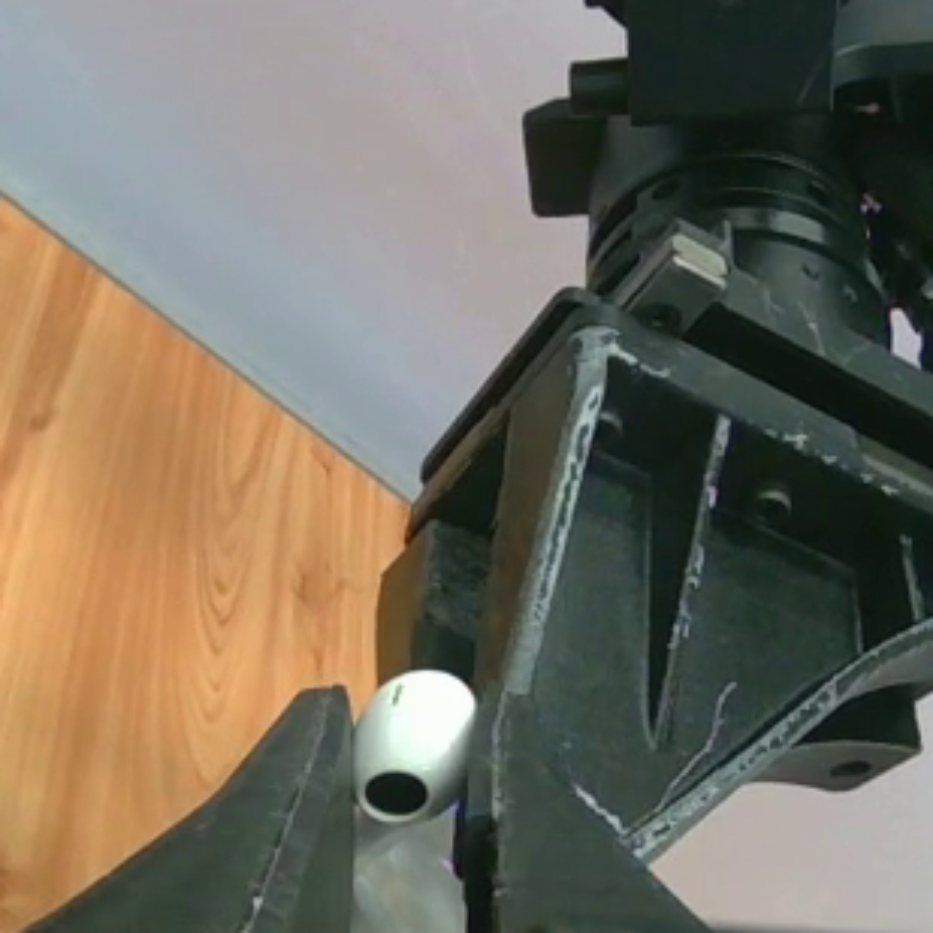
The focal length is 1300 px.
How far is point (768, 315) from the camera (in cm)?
19.1
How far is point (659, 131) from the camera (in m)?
0.24
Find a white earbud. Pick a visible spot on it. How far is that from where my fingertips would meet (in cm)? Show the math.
Where the fingertips would meet: at (393, 732), depth ≈ 14.9 cm
White earbud: at (409, 741), depth ≈ 13.3 cm
Forward = object depth − fingertip depth = 13.3 − 14.9 = -1.6 cm
Right of the fingertips ≈ 0.2 cm
Down from the fingertips ≈ -0.1 cm
Straight-line distance = √(forward² + right² + down²) = √((-1.6)² + 0.2² + (-0.1)²) = 1.6 cm
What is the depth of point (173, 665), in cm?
58.0
